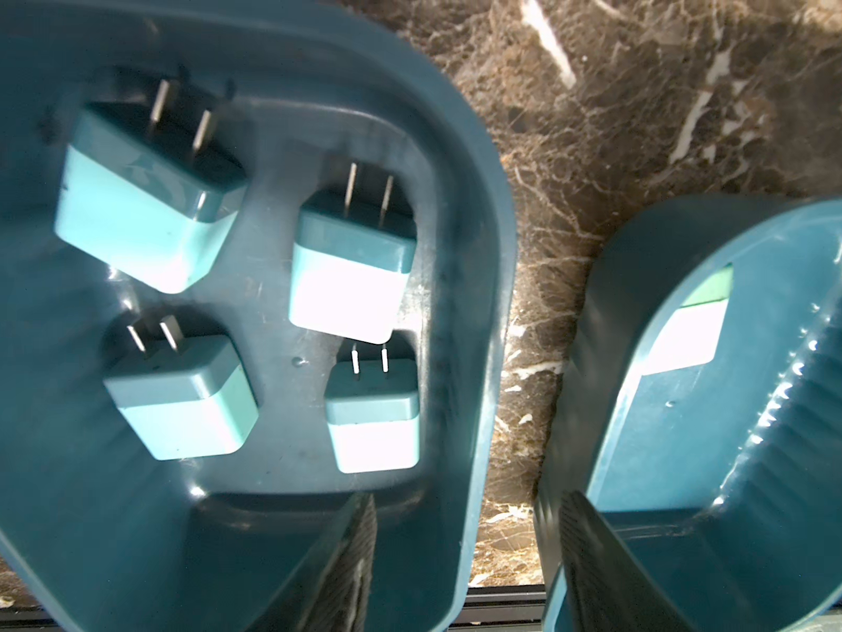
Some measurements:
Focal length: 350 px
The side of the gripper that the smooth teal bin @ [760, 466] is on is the right.
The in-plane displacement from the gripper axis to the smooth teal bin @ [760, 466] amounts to 0.189 metres to the right and 0.097 metres down.
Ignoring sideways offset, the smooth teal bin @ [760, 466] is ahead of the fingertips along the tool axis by 0.096 metres.
